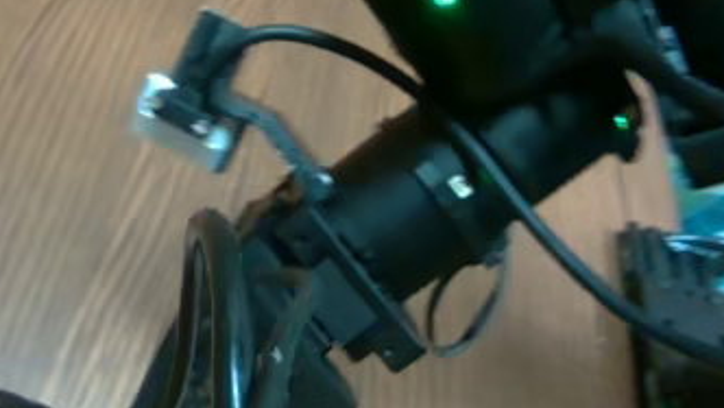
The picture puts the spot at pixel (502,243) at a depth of 274 mm.
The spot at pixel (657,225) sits 621 mm from the camera.
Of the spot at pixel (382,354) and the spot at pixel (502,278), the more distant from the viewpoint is the spot at pixel (502,278).
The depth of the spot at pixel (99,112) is 504 mm.
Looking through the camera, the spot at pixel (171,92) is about 239 mm away.
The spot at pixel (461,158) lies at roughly 246 mm from the camera.
